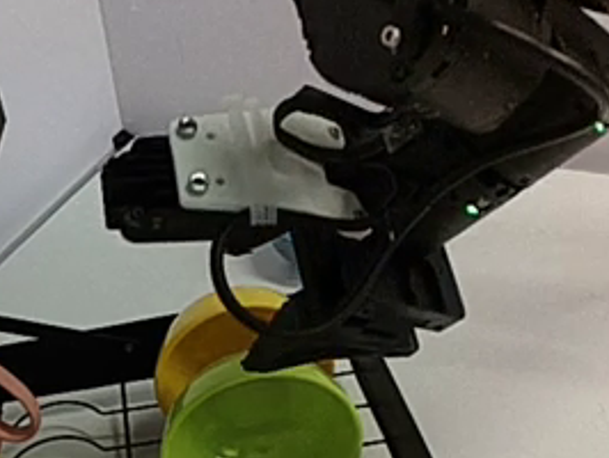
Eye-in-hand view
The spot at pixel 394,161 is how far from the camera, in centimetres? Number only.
29.1
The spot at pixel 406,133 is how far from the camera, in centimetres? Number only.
28.8
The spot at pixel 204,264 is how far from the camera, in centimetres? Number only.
70.5
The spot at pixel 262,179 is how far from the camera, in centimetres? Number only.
27.9
